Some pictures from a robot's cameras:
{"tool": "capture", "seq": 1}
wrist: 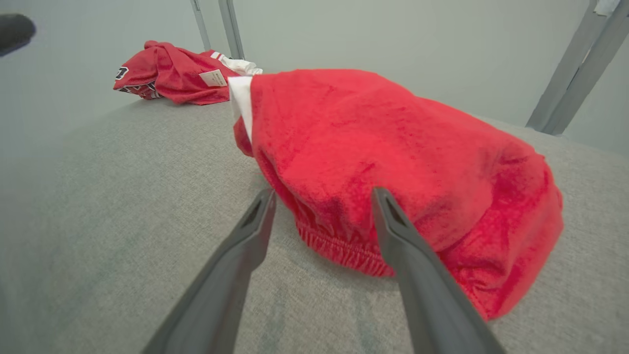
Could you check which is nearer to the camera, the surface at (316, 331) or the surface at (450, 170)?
The surface at (450, 170)
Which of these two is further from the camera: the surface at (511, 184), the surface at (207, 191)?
The surface at (207, 191)
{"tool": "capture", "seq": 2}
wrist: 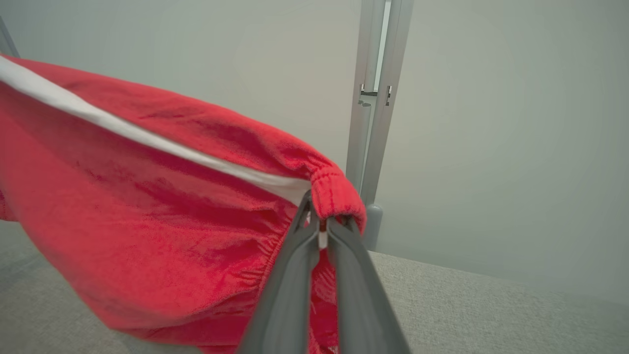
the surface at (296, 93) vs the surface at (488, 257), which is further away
The surface at (488, 257)
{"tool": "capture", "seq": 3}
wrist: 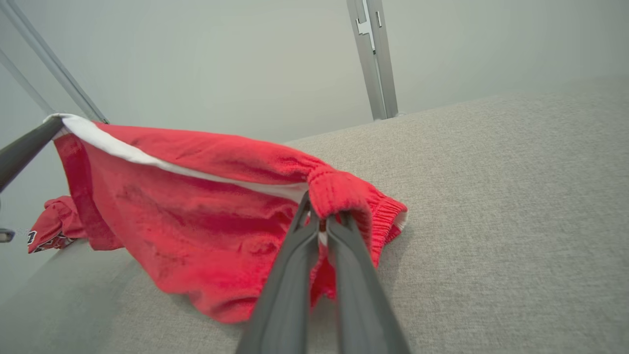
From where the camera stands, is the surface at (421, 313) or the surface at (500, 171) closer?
The surface at (421, 313)
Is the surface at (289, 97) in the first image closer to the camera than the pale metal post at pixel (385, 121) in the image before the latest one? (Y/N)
Y
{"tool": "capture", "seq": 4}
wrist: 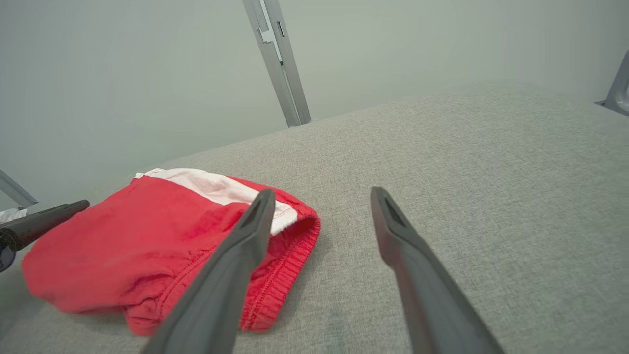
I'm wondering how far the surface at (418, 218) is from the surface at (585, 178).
13.9 cm
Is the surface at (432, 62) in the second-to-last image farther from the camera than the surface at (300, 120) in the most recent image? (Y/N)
N
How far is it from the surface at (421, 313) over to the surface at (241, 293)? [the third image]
12.0 cm
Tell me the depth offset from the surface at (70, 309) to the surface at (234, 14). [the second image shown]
22.2 cm
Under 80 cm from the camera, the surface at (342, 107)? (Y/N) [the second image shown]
Y
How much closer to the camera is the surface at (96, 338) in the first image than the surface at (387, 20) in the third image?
41.6 cm
